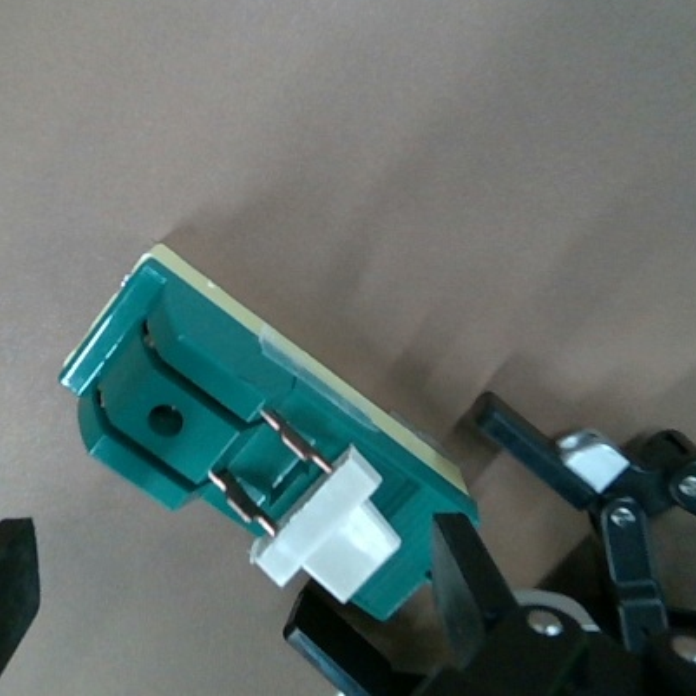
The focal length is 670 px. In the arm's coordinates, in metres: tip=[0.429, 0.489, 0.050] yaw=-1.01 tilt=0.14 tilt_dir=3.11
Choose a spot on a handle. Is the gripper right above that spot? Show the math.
Handle: at (320, 540)
Going straight down, the gripper lands at: (242, 497)
Error right in the image ≈ 0.020 m
Error up in the image ≈ -0.007 m
Image right, in the arm's axes = (cos(yaw), sin(yaw)) = (cos(-1.01), sin(-1.01)) = (0.532, -0.847)
Image up, in the arm's axes = (-sin(yaw), cos(yaw)) = (0.847, 0.532)
Move = error right × image right + error up × image up = 0.020 × (0.532, -0.847) + (-0.007) × (0.847, 0.532) = (0.005, -0.021) m
Target = tip + move = (0.429, 0.489) + (0.005, -0.021) = (0.434, 0.468) m
Length of the move = √(0.005² + (-0.021)²) = 0.022 m
Lined up (within 0.02 m)? 0.022 ≥ 0.02, so no
